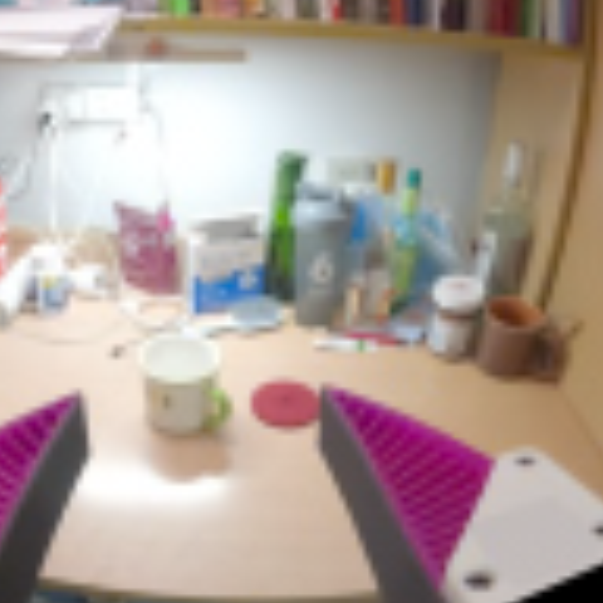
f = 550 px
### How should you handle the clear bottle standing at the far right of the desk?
Grip it gently around the body and keep it upright, since it looks like glass and could break or tip over.

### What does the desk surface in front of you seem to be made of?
Light wood or wood laminate

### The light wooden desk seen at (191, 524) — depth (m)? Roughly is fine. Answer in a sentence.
The depth is 0.53 meters.

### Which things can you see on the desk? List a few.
Mugs, bottles, a red disc, a jar, a blue and white box

